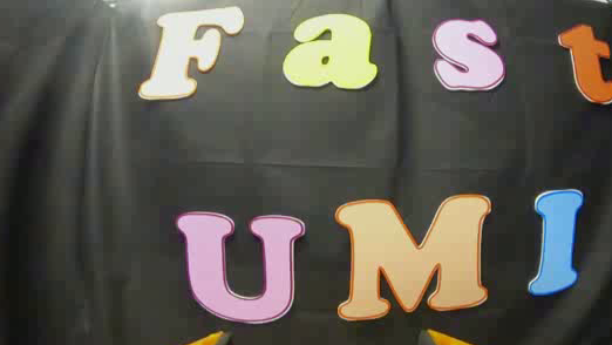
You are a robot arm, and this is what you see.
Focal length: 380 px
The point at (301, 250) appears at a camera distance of 80.4 centimeters.
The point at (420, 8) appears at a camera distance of 87.9 centimeters.
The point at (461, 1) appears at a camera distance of 86.7 centimeters.
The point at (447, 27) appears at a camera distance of 85.5 centimeters.
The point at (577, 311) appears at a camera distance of 72.4 centimeters.
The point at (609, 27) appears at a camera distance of 76.3 centimeters.
